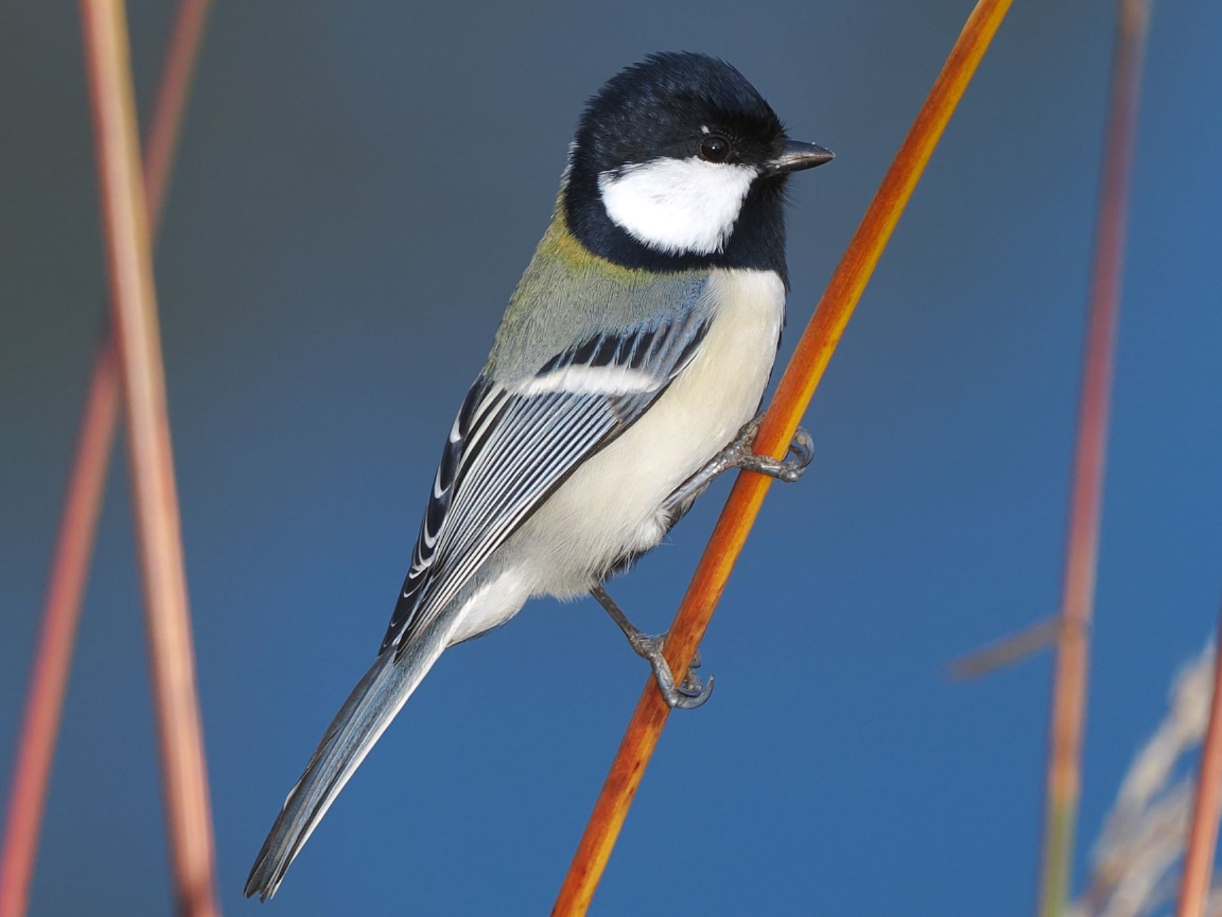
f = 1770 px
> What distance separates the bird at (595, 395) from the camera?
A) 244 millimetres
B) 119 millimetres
A)
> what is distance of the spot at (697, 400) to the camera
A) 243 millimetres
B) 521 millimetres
A)
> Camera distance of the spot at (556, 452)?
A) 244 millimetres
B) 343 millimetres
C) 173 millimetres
A)
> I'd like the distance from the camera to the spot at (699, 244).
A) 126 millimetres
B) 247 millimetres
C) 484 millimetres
B)
